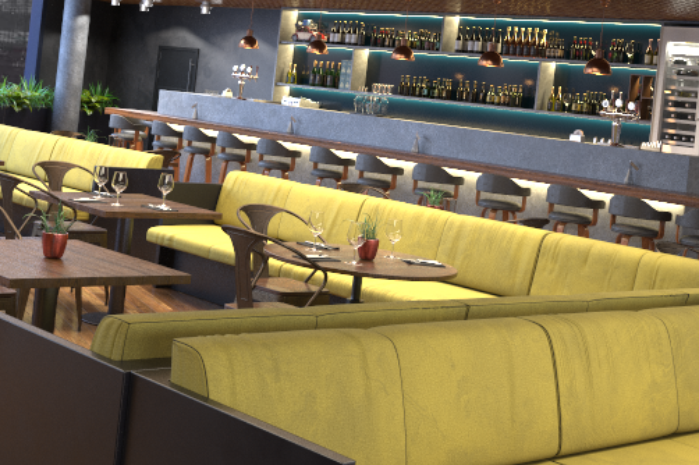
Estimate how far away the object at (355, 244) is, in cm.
620.2
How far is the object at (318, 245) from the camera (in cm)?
671.0
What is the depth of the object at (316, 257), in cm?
623.6
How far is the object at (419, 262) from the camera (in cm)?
648.7
